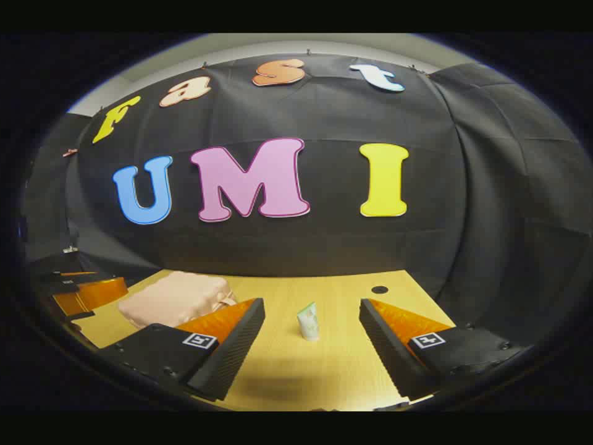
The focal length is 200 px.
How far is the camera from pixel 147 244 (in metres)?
0.669

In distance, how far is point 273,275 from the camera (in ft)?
2.383

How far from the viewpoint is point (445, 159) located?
1.926 feet

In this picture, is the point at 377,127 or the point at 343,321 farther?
the point at 377,127

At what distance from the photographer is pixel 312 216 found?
0.632m

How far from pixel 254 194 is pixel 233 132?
25.0cm

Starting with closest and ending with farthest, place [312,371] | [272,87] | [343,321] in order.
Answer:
[312,371], [343,321], [272,87]

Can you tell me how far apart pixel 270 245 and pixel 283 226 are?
3.56 inches

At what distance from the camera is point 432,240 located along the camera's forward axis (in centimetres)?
66.0

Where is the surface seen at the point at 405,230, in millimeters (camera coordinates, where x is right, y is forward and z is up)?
(401, 648, -31)

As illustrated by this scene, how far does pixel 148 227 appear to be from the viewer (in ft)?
2.103

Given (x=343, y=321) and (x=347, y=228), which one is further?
(x=347, y=228)

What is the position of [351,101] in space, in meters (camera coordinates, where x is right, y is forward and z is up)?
(0.184, 0.550, 0.481)

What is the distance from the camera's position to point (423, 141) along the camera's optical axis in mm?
574

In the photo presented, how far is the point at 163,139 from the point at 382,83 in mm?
864

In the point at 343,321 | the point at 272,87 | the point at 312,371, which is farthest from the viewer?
the point at 272,87

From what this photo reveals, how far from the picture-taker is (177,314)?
34.1cm

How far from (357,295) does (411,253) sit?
30.4 centimetres

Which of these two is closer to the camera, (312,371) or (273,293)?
(312,371)

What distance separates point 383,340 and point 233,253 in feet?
2.188

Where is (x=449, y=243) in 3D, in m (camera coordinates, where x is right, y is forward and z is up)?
(0.659, 0.663, -0.098)

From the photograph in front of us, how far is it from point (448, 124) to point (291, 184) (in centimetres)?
75.2

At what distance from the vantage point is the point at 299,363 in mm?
321
